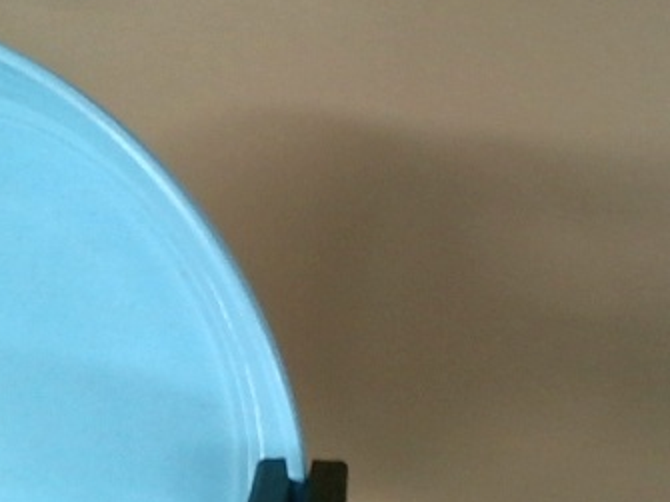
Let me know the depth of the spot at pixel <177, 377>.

169mm

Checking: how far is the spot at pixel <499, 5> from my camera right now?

365mm

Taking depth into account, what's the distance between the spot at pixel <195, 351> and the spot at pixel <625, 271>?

291mm

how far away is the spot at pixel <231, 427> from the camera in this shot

168mm

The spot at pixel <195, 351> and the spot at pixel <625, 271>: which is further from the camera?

the spot at pixel <625, 271>

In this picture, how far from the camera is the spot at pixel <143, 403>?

173mm

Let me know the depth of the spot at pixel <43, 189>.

166mm

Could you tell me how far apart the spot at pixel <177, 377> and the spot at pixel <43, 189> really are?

49mm

